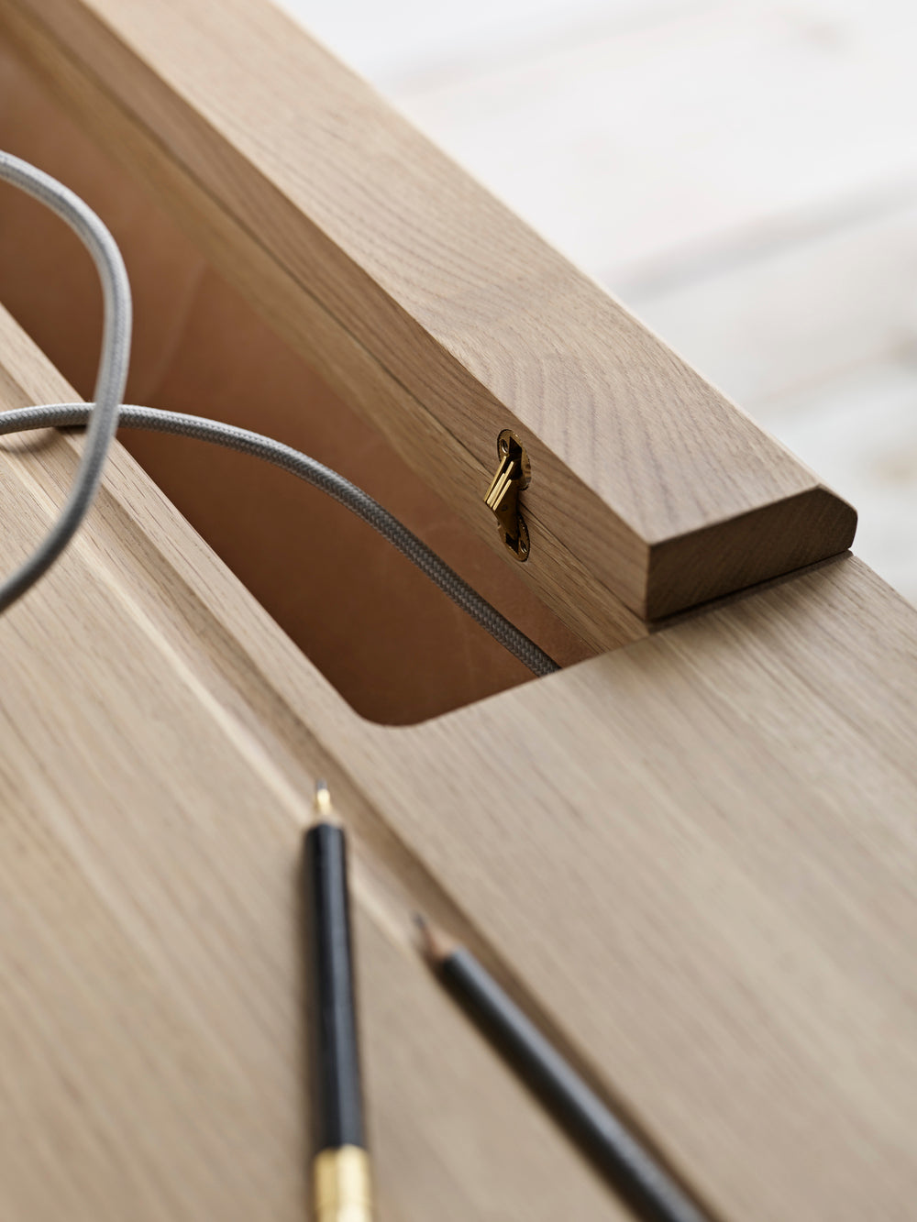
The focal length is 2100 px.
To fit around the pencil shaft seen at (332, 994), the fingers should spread 0.3in.
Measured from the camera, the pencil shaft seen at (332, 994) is 15.1in away.
